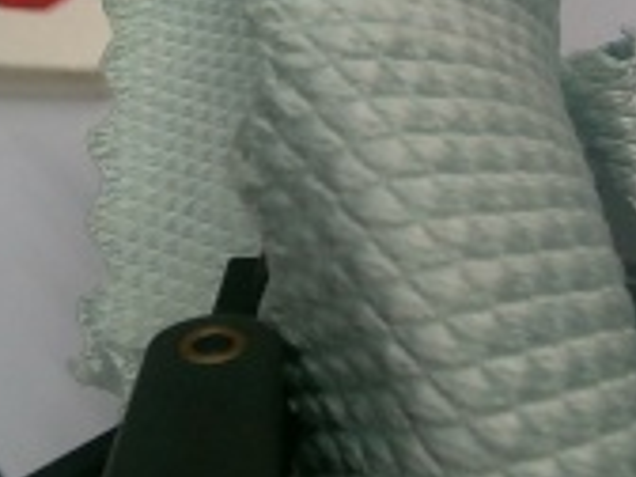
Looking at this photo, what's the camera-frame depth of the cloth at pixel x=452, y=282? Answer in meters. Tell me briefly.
0.06 metres.
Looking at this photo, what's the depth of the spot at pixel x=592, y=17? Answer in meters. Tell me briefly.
0.21 metres.
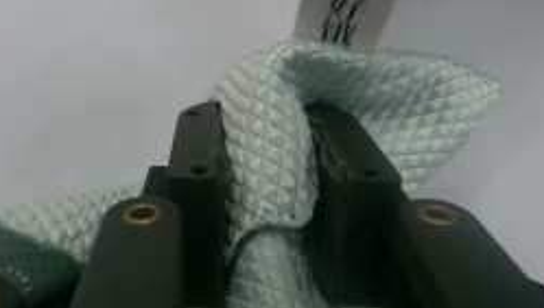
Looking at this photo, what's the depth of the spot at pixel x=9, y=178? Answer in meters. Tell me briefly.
0.13 metres.
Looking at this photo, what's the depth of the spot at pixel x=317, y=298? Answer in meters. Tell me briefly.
0.09 metres.
